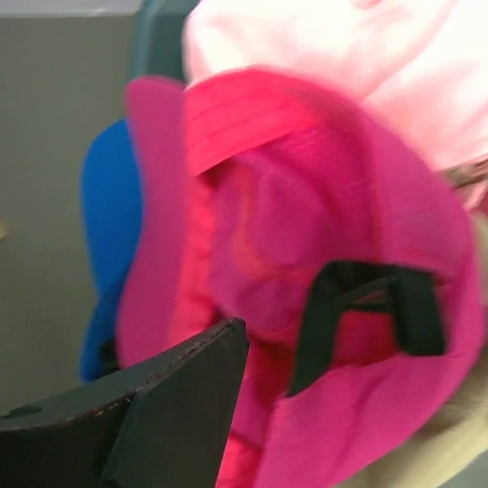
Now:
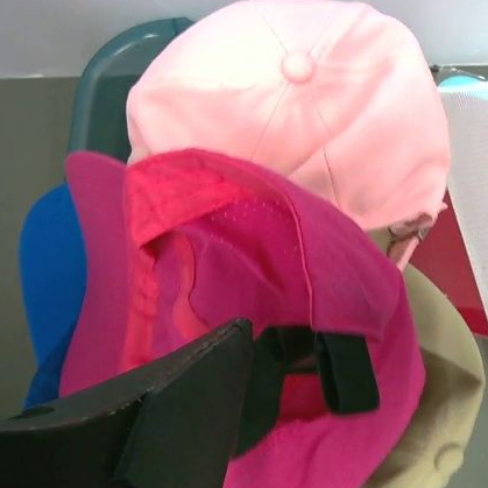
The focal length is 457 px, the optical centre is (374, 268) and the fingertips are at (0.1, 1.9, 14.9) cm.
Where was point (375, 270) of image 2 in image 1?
[447, 206]
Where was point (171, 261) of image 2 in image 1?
[230, 192]
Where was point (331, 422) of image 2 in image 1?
[386, 367]
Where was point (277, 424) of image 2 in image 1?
[331, 366]
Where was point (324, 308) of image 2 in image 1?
[396, 240]
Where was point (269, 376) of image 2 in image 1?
[328, 311]
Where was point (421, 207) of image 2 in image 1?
out of view
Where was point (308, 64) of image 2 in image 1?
out of view
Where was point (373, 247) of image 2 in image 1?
[445, 183]
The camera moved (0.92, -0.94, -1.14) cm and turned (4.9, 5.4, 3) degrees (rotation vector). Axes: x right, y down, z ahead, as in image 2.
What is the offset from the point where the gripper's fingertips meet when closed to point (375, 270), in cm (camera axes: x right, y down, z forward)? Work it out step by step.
Same point in image 1: (447, 206)
Lens distortion: small
Without the rotation = (447, 206) rotated by (-4.9, -5.4, -3) degrees = (401, 243)
Disparity in y = 243 - 270 = -27 px
Pixels from centre = 243 - 268 = -25 px
Depth = (focal length · move down - pixels from centre · move ahead) / disparity = (457 · (-0.94) - (-25) · (-1.14)) / (-27) = (-429.58 - 28.5) / (-27) = -458.08 / (-27) = 17.0 cm
Right of the camera = (x - centre x) · depth / focal length = (375 - 374) · 17.0 / 457 = 0.0 cm
Down from the camera = (y - centre y) · depth / focal length = (270 - 268) · 17.0 / 457 = 0.1 cm
Offset = (right, down, depth) - fingertips = (0.0, 0.1, 17.0) - (0.1, 1.9, 14.9) = (-0.1, -1.8, 2.1) cm
If I closed now, would that point be between the fingertips? no
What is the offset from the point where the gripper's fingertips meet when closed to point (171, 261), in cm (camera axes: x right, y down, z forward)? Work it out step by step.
Same point in image 1: (230, 192)
Lens distortion: small
Without the rotation = (230, 192) rotated by (-4.9, -5.4, -3) degrees = (180, 239)
Disparity in y = 239 - 261 = -22 px
Pixels from centre = 239 - 268 = -29 px
Depth = (focal length · move down - pixels from centre · move ahead) / disparity = (457 · (-0.94) - (-29) · (-1.14)) / (-22) = (-429.58 - 33.06) / (-22) = -462.64 / (-22) = 21.0 cm
Right of the camera = (x - centre x) · depth / focal length = (171 - 374) · 21.0 / 457 = -9.3 cm
Down from the camera = (y - centre y) · depth / focal length = (261 - 268) · 21.0 / 457 = -0.3 cm
Offset = (right, down, depth) - fingertips = (-9.3, -0.3, 21.0) - (0.1, 1.9, 14.9) = (-9.4, -2.2, 6.1) cm
If I closed now, would that point be between the fingertips? no
